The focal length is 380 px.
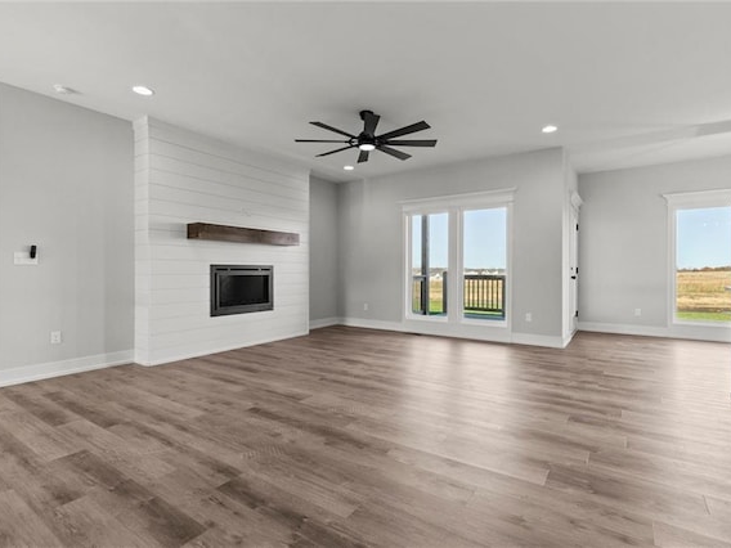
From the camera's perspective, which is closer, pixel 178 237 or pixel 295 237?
pixel 178 237

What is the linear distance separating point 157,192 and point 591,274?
6.96 metres

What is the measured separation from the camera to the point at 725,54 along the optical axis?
2.95 meters

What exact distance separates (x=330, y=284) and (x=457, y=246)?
2.69 meters

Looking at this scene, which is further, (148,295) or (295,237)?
(295,237)

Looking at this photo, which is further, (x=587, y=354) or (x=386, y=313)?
(x=386, y=313)

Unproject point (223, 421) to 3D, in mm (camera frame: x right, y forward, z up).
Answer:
(-1019, 2769, -1058)

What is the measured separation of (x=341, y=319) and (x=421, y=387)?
14.4 feet

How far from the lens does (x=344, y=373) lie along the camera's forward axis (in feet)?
13.3

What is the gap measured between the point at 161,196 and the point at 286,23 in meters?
2.80

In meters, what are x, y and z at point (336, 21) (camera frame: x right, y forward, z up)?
(-0.20, 2.65, 1.75)

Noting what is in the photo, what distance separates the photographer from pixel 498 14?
255 centimetres

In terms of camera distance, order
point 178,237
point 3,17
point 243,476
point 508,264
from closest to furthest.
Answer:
point 243,476 < point 3,17 < point 178,237 < point 508,264

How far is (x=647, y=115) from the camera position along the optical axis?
4153mm

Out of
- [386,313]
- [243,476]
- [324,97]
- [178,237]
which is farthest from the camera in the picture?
[386,313]

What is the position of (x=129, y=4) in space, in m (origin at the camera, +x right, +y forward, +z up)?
(-1.53, 2.52, 1.75)

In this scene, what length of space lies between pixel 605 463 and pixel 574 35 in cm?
288

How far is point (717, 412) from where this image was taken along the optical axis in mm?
2846

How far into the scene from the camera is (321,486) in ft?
6.27

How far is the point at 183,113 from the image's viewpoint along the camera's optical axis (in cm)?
434

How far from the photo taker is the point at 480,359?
4627 millimetres

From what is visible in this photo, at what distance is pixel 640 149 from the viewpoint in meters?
5.42

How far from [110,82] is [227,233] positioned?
1.99 metres
